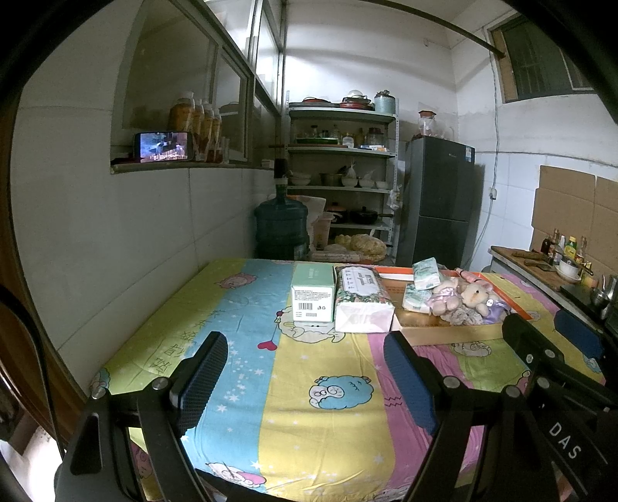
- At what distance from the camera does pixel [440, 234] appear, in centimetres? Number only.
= 193.6
